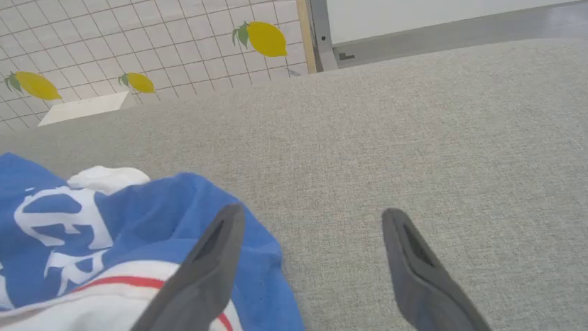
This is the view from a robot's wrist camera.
the lemon-print wall near column 59, row 14 distance from viewpoint ... 76.1 centimeters
sensor-to-spot at pixel column 315, row 85 distance ... 34.4 centimeters
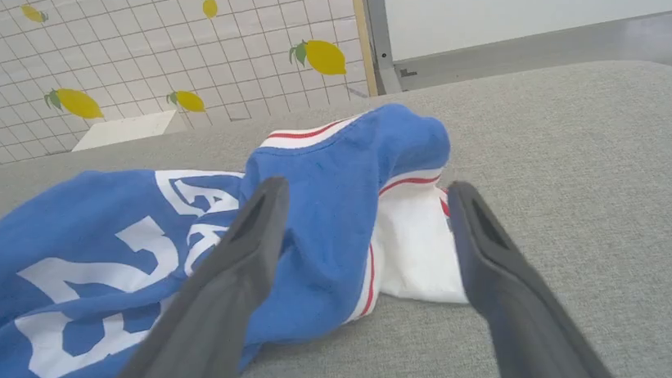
the garment near column 74, row 269 distance from viewpoint ... 25.7 centimeters
sensor-to-spot at pixel column 350, row 209 distance ... 20.0 centimeters
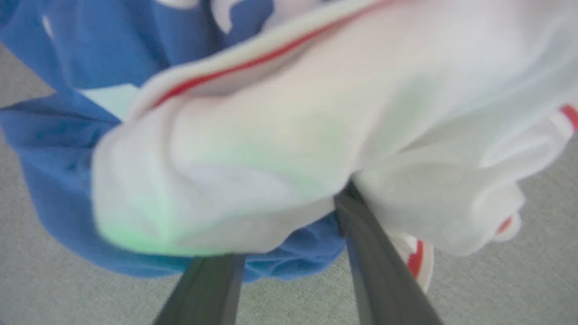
the spot at pixel column 63, row 252 distance from viewpoint ... 12.5 centimeters
sensor-to-spot at pixel column 120, row 294 distance ... 12.5 centimeters
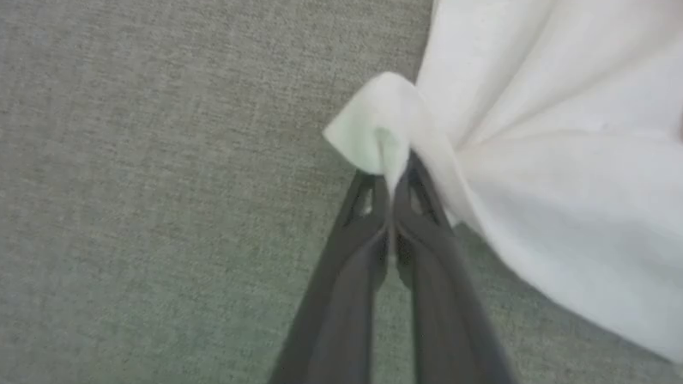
the spot at pixel column 46, row 149 distance from viewpoint ... 12.1 centimeters
sensor-to-table near column 43, row 97 distance ... 12.2 centimeters
